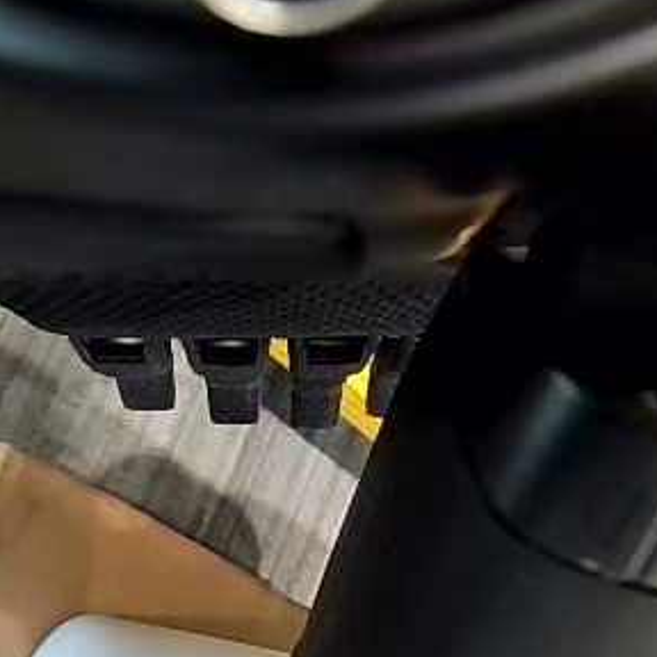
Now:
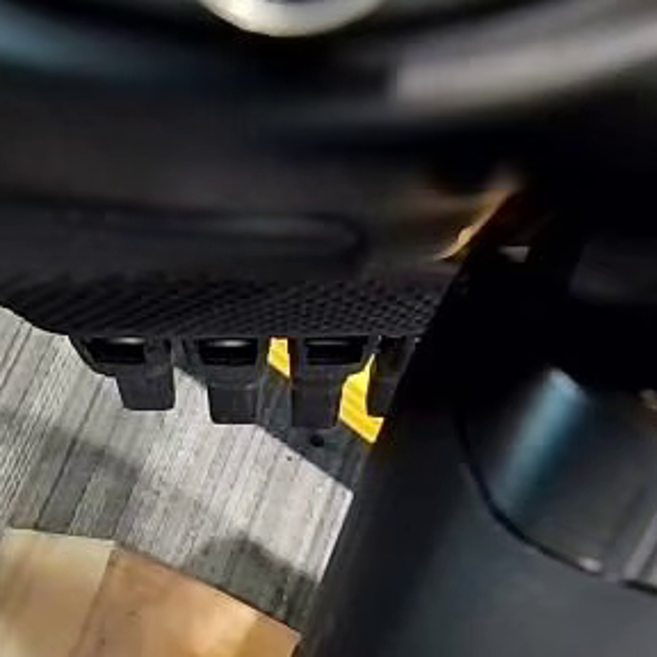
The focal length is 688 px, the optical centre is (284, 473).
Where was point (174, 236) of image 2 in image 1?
on the gripper
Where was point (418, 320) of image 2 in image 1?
on the gripper
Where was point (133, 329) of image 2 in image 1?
on the gripper
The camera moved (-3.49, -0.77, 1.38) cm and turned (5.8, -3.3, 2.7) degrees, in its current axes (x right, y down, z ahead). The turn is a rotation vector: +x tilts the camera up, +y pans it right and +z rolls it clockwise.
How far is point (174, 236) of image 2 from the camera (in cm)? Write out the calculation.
Same point in image 1: it moves with the camera, so can't triangulate
Depth by eye ≈ 5.8 cm
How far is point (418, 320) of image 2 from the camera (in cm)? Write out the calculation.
Same point in image 1: it moves with the camera, so can't triangulate
Depth by eye ≈ 9.9 cm
